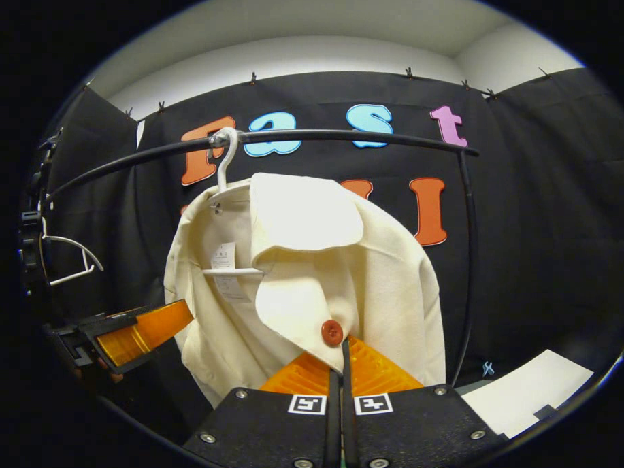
viewer distance to the spot at <163, 211>: 87 cm
the red button @ <331, 332> distance to camera: 12 cm
the black rail @ <342, 134> ↔ the red button @ <331, 332> distance: 28 cm
